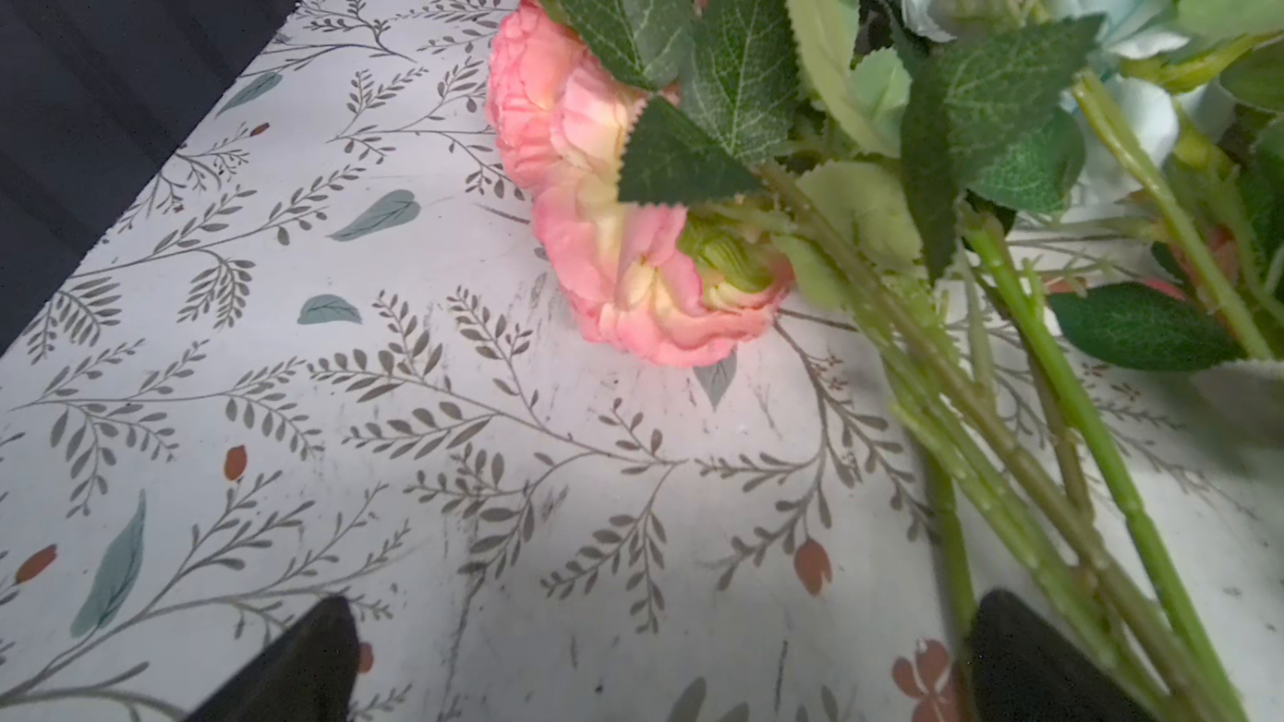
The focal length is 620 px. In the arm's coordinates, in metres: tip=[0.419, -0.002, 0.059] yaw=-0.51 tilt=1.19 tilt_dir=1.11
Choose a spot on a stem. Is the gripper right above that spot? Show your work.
Stem: pixel (1096, 102)
Going straight down, the gripper lands at: (686, 691)
Error right in the picture ≈ 0.107 m
Error up in the picture ≈ 0.103 m
Picture right, in the arm's axes = (cos(yaw), sin(yaw)) = (cos(-0.51), sin(-0.51)) = (0.873, -0.488)
Picture up, in the arm's axes = (-sin(yaw), cos(yaw)) = (0.488, 0.873)
Move = error right × picture right + error up × picture up = 0.107 × (0.873, -0.488) + 0.103 × (0.488, 0.873) = (0.144, 0.038) m
Goal = tip + move = (0.419, -0.002) + (0.144, 0.038) = (0.563, 0.036) m
Distance to move = √(0.144² + 0.038²) = 0.149 m
Lined up (within 0.02 m)? 0.149 ≥ 0.02, so no
